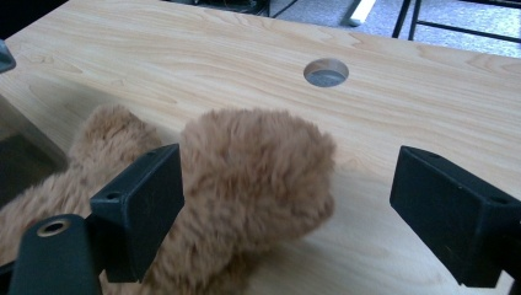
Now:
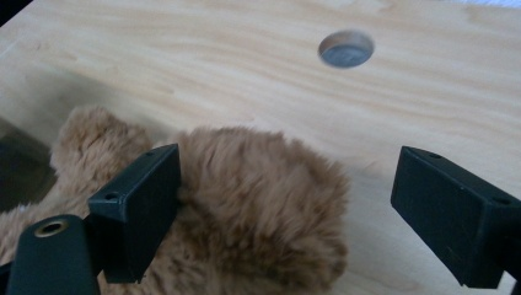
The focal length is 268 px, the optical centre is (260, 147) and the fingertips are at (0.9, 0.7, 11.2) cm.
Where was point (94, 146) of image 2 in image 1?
[118, 135]
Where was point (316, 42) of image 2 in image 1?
[301, 66]
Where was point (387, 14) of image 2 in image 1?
[358, 48]
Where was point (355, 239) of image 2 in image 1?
[338, 220]
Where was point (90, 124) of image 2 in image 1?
[115, 117]
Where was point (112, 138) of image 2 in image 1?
[134, 129]
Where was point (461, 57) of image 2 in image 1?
[415, 81]
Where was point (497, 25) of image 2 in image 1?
[440, 59]
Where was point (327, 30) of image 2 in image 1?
[310, 57]
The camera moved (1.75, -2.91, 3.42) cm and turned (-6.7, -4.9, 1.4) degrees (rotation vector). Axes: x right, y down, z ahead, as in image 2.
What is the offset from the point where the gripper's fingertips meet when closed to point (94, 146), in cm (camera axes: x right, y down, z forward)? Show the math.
Same point in image 1: (118, 135)
Lens distortion: small
With the camera's turn undone = (118, 135) rotated by (6.7, 4.9, -1.4) degrees = (144, 108)
Shift in x = 144 - 94 = 50 px
Pixels from centre = 144 - 260 = -116 px
Depth = (focal length × move right - pixels from centre × move ahead) / shift = (268 × 1.75 - (-116) × 3.42) / 50 = (469 - (-396.72)) / 50 = 865.72 / 50 = 17.3 cm
Right of the camera = (x - centre x) × depth / focal length = (94 - 260) × 17.3 / 268 = -10.7 cm
Down from the camera = (y - centre y) × depth / focal length = (146 - 147) × 17.3 / 268 = -0.1 cm
Offset = (right, down, depth) - fingertips = (-10.7, -0.1, 17.3) - (0.9, 0.7, 11.2) = (-11.6, -0.8, 6.1) cm
Between the fingers? no
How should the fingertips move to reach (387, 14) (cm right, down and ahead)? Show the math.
Same point in image 1: (358, 48)
Lens distortion: small, but the point shifts too little to triangulate reliably
Estimated depth ≈ 26.0 cm
Right of the camera ≈ 12.5 cm
Down from the camera ≈ -13.0 cm
Offset = (right, down, depth) - fingertips = (12.5, -13.0, 26.0) - (0.9, 0.7, 11.2) = (11.6, -13.7, 14.8) cm
Between the fingers? no
